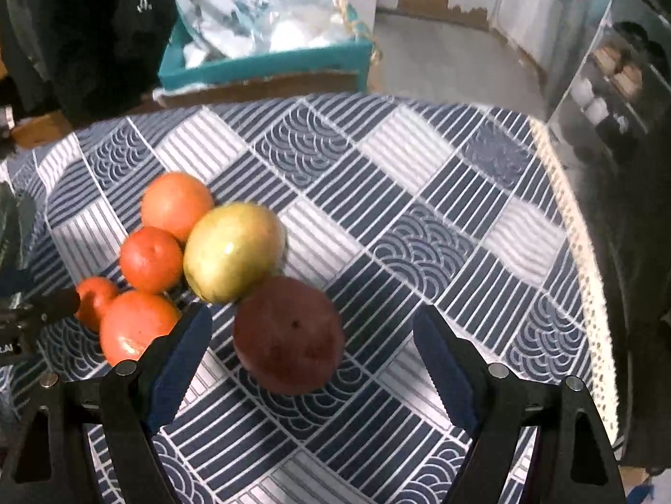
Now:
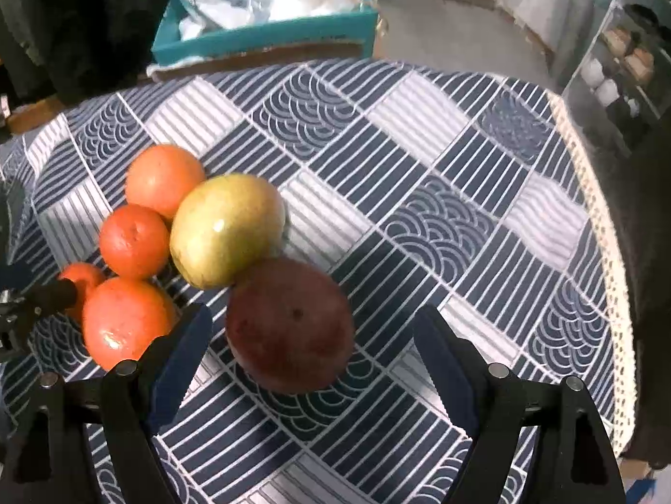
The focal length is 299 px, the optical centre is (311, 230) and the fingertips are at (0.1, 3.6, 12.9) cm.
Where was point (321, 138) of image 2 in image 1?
[317, 168]
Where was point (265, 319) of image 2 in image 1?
[267, 329]
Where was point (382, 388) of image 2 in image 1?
[370, 392]
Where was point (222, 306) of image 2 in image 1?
[229, 318]
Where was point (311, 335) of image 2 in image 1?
[308, 344]
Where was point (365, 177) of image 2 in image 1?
[356, 205]
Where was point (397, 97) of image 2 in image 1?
[387, 130]
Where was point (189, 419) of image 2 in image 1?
[196, 419]
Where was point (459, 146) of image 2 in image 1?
[443, 175]
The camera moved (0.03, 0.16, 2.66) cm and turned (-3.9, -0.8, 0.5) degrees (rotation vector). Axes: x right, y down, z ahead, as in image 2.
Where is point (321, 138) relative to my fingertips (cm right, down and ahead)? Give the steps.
In image 1: (317, 168)
Lens distortion: small
Corrected for the turn = (317, 168) rotated by (3.9, 0.8, -0.5) degrees = (321, 146)
Parallax in y = 146 - 138 = 8 px, too small to triangulate
Depth ≈ 23.9 cm
Right of the camera ≈ 0.8 cm
Down from the camera ≈ -7.6 cm
From the fingertips = (right, down, depth) - fingertips = (0.8, -7.6, 23.9) - (0.1, 3.6, 12.9) = (0.7, -11.2, 11.0) cm
Would closing now pinch that exact spot? no
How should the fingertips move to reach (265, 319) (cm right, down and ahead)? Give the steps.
In image 1: (267, 329)
Lens distortion: too large to triangulate
Depth ≈ 13.2 cm
Right of the camera ≈ -2.1 cm
Down from the camera ≈ 4.1 cm
From the fingertips = (right, down, depth) - fingertips = (-2.1, 4.1, 13.2) - (0.1, 3.6, 12.9) = (-2.2, 0.5, 0.3) cm
Would closing now pinch that exact spot? maybe
